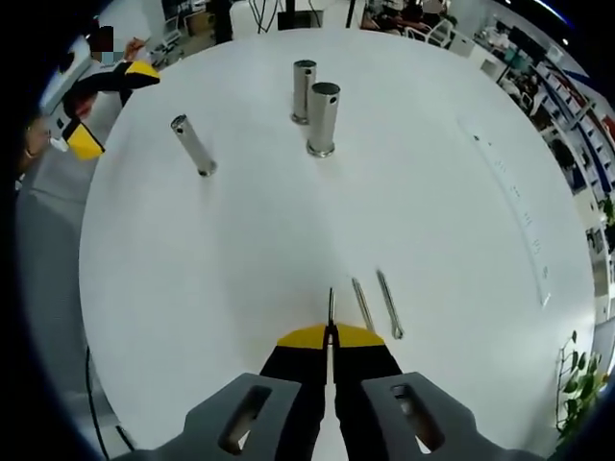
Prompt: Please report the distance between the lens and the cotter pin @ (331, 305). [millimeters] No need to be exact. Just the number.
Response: 129

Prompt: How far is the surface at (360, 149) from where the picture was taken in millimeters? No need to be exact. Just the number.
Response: 176

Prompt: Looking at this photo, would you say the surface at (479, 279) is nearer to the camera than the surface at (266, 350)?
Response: No

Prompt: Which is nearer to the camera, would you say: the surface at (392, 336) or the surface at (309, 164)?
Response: surface at (392, 336)

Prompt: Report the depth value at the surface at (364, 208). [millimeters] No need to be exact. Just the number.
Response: 156

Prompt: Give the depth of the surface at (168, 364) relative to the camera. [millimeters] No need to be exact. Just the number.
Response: 103

